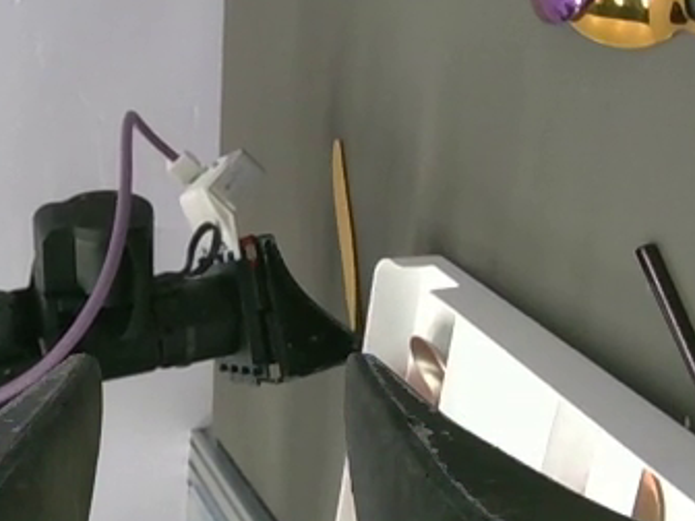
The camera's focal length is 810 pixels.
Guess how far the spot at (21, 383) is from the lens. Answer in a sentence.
The camera is 43.9 cm from the spot at (21, 383).

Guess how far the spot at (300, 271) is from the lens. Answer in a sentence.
The camera is 69.1 cm from the spot at (300, 271).

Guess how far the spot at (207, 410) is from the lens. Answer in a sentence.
The camera is 100.7 cm from the spot at (207, 410).

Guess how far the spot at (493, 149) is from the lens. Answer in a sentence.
The camera is 46.1 cm from the spot at (493, 149).

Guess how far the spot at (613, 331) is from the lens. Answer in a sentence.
The camera is 39.5 cm from the spot at (613, 331).

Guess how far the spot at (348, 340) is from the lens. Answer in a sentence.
The camera is 58.1 cm from the spot at (348, 340).

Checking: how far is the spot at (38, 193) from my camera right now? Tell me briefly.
83.1 cm or so.

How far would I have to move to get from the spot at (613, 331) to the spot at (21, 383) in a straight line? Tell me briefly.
About 31.1 cm, straight-line.

